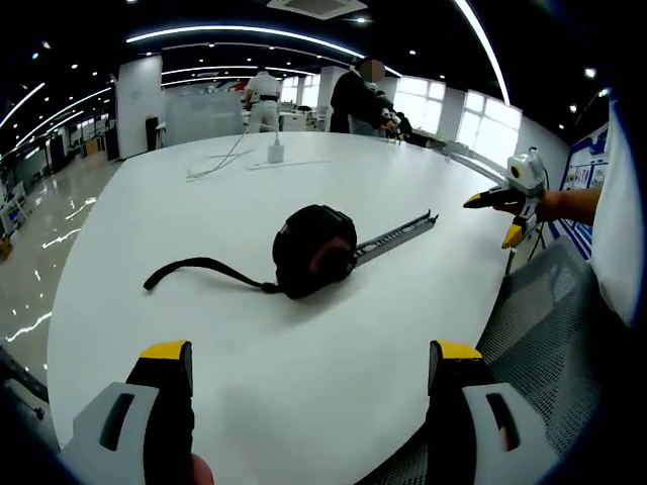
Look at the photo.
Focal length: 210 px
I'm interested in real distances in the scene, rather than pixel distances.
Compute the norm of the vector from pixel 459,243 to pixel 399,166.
0.525 m

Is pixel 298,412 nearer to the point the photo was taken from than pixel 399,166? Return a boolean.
True

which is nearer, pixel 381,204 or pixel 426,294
Pixel 426,294

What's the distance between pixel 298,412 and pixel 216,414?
0.064 m

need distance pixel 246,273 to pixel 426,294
0.221 m

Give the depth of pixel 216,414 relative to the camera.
0.111 m

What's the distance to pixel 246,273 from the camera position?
0.236 m

